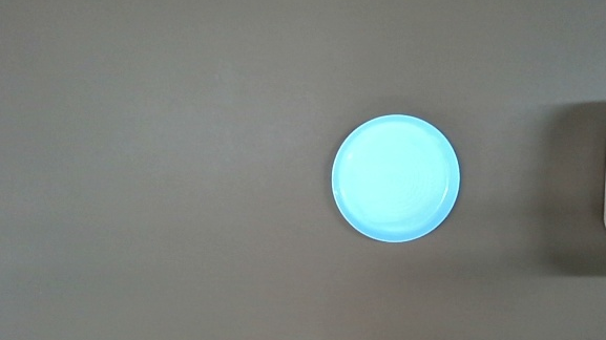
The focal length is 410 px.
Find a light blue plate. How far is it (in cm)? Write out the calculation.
Position in the image: (395, 173)
Endpoints: (332, 178), (459, 178)
Apparent span = 459 - 332 = 127 px
Actual span ≈ 18.7 cm
Depth = focal length × actual span / apparent span = 410 × 18.7 / 127 = 60.4 cm
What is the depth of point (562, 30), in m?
0.576
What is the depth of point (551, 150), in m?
0.598
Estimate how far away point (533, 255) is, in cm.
62.0
